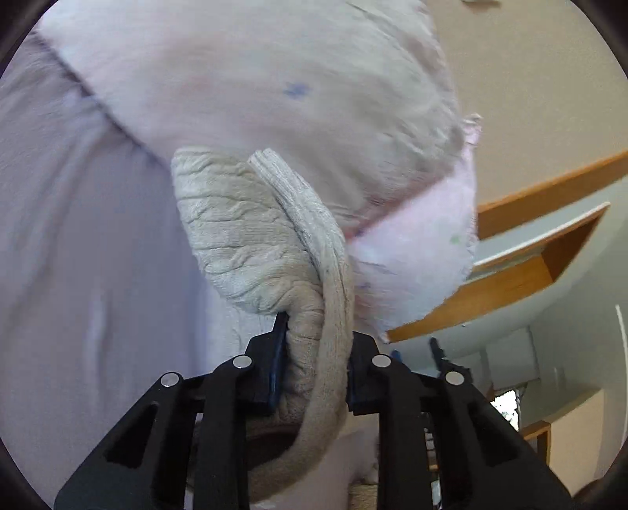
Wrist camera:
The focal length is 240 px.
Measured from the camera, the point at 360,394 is 3 inches away.
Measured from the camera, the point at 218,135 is 6 inches away.
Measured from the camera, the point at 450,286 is 20 inches away.
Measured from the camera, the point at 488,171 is 17 inches away.
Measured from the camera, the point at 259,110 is 6 inches away.
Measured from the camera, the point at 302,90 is 6 inches away.
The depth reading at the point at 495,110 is 12 inches.
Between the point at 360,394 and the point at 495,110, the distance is 20 inches.
